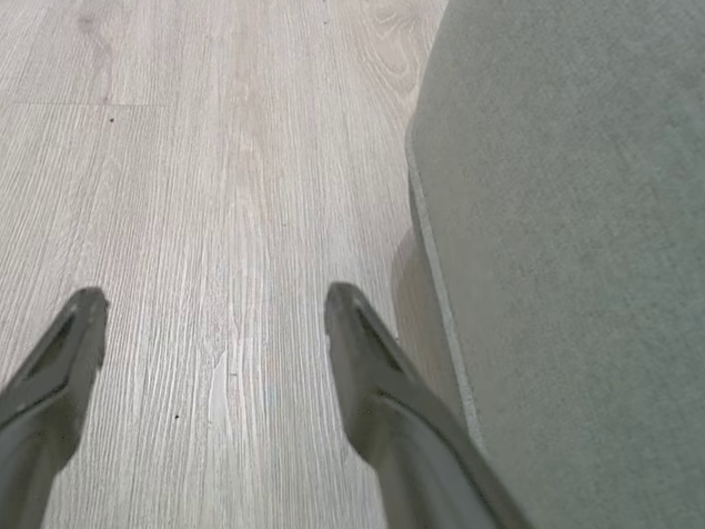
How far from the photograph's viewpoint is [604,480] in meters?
0.217

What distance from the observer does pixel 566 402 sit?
23.7 centimetres

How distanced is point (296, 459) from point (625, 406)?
0.245 metres

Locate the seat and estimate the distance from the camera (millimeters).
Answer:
[667,202], 196 millimeters

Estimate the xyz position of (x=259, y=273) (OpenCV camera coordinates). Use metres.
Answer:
(-0.079, 0.009, 0.477)

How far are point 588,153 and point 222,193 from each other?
35.9 centimetres

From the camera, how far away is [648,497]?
200 millimetres

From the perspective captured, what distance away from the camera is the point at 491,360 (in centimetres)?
29.2

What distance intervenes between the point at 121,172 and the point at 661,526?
18.69 inches

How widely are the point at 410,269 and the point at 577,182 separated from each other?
276mm

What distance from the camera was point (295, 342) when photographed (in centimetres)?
44.7

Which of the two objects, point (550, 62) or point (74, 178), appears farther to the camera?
point (74, 178)

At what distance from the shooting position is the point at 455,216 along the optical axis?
13.19 inches

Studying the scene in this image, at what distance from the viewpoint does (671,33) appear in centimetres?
19.9

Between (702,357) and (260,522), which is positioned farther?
(260,522)

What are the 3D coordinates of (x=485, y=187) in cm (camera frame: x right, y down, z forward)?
(6.4, -3.9, 30.1)

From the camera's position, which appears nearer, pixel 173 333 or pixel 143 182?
pixel 173 333

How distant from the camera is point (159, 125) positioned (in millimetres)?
557
